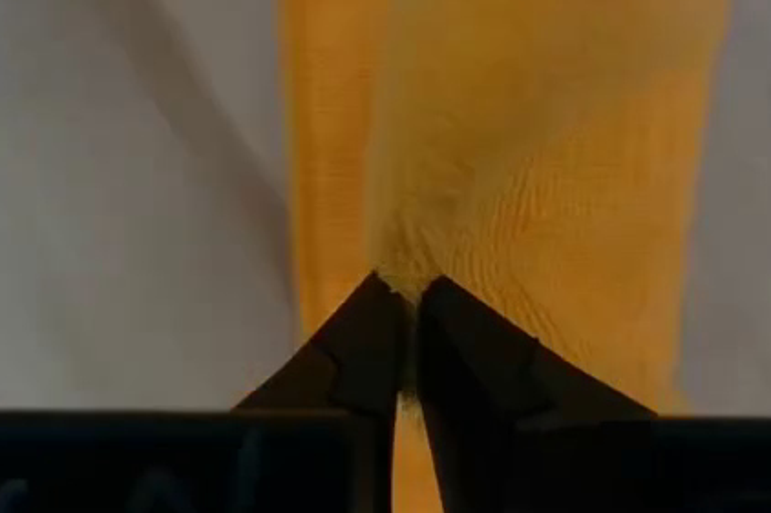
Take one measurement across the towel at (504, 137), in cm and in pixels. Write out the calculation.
True size ~ 10.8 cm
Edge pixels: (291, 137), (700, 137)
Size in the image = 700 - 291 = 409 px
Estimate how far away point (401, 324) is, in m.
0.092
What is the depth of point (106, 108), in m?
0.152
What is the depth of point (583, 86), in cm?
14.0
